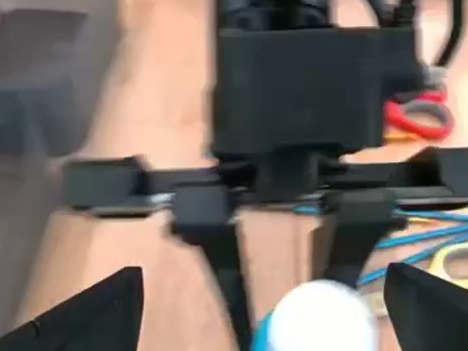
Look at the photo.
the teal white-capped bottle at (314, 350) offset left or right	right by 1.2 cm
